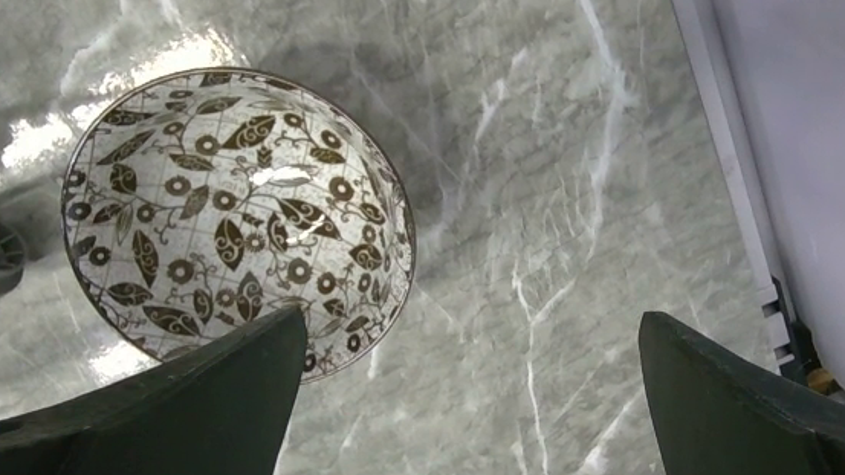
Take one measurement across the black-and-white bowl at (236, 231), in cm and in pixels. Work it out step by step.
Real size ≈ 11.5 cm
Edges: (64, 192), (413, 244)
Size in pixels = √((413 - 64)² + (244 - 192)²) = 353 px
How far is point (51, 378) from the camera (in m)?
0.281
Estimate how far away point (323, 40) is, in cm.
23.7
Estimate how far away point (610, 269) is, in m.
0.285
